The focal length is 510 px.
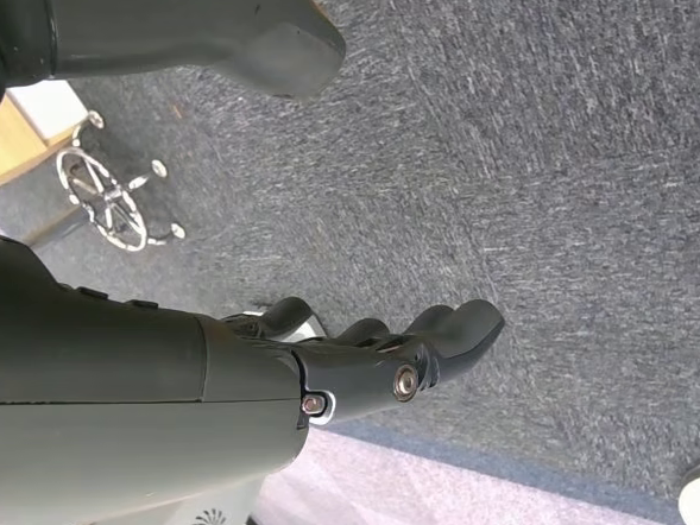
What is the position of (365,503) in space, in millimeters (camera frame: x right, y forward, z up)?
(55, 1812, -862)

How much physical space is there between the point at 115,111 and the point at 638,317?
1076mm

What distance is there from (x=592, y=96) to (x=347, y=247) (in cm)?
50.7

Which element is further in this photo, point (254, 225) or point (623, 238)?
point (254, 225)

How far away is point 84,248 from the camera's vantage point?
175.7 centimetres

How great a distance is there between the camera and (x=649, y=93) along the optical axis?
1.724ft

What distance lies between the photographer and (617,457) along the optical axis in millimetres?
905

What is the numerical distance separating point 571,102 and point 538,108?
37 millimetres

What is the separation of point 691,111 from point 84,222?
4.113 feet

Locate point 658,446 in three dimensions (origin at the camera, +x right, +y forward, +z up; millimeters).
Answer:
(512, 831, -304)

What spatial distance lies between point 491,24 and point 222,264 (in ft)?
2.92

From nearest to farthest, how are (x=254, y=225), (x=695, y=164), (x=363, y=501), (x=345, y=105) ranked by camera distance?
(x=695, y=164)
(x=345, y=105)
(x=254, y=225)
(x=363, y=501)

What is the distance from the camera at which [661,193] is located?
1.909 feet

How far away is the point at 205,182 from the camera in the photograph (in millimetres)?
1090

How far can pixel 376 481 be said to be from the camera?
5.332 feet

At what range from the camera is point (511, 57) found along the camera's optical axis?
1.905 ft

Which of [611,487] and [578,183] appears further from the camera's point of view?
[611,487]

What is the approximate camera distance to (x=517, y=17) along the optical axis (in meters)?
0.55

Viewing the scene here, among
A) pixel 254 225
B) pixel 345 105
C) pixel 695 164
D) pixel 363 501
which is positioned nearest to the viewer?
pixel 695 164

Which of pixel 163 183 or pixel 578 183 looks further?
pixel 163 183

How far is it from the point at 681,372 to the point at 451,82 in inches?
20.51

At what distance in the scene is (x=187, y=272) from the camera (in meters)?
1.42

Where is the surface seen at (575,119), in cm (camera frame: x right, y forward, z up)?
(25.8, 58.3, 16.4)
